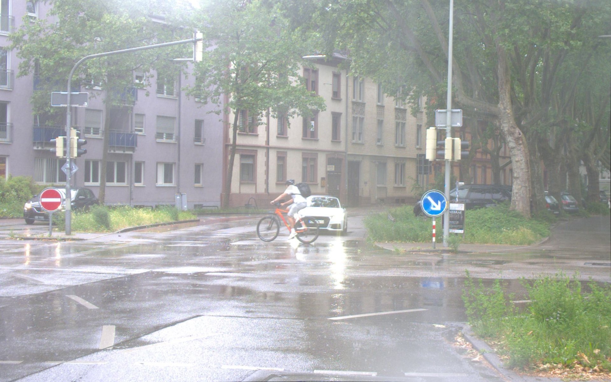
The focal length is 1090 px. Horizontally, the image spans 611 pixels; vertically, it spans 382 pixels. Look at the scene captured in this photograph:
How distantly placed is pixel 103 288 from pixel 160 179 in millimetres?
37048

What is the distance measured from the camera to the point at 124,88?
5346 cm

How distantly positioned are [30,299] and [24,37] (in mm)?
24987

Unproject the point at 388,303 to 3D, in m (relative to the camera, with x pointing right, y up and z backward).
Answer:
(2.11, -2.88, -27.10)

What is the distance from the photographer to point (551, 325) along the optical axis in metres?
10.4

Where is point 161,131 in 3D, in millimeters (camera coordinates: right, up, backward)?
(-8611, 3341, -66263)

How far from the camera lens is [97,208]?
29485 mm

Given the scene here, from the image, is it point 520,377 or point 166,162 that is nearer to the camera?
point 520,377

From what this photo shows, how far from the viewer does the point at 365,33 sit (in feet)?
160

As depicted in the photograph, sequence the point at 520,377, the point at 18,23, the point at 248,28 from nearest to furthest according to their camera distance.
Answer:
the point at 520,377, the point at 18,23, the point at 248,28

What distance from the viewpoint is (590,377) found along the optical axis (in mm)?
8623

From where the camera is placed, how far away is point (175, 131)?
221ft

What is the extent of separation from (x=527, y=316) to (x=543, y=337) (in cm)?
37

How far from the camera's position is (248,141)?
73683 millimetres

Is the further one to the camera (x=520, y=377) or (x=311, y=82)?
(x=311, y=82)

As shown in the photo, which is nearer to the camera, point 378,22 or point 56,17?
point 378,22

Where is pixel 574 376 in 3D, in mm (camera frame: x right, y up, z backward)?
(2148, -1491, -8631)

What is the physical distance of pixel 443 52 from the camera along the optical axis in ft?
139

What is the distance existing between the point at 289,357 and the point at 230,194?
63029 mm

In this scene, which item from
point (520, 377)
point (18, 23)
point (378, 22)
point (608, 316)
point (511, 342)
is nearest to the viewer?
point (520, 377)

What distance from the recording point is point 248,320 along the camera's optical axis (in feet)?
38.0

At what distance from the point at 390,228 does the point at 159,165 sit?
35.5 m

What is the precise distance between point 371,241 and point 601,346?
17989mm
